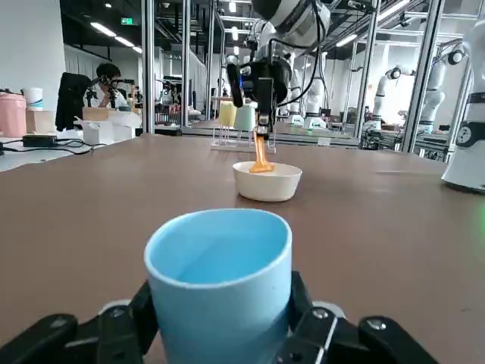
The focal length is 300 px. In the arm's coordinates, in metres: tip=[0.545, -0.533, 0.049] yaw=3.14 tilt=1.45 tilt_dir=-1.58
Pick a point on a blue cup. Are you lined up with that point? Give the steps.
Blue cup: pixel (217, 285)
Where the gripper would land, going straight down: (224, 362)
Error right in the picture ≈ -0.002 m
Error up in the picture ≈ -0.052 m (measured in the arm's xy plane; from this camera angle, the point appears above the landing spot)
Picture right, in the arm's axes = (cos(yaw), sin(yaw)) = (cos(3.14), sin(3.14)) = (-1.000, 0.002)
Picture up, in the arm's axes = (-sin(yaw), cos(yaw)) = (-0.002, -1.000)
Move = error right × picture right + error up × picture up = -0.002 × (-1.000, 0.002) + (-0.052) × (-0.002, -1.000) = (0.002, 0.052) m
Goal = tip + move = (0.545, -0.533) + (0.002, 0.052) = (0.547, -0.481) m
Distance to move = √(0.002² + 0.052²) = 0.052 m
Lined up (within 0.02 m)? 0.052 ≥ 0.02, so no
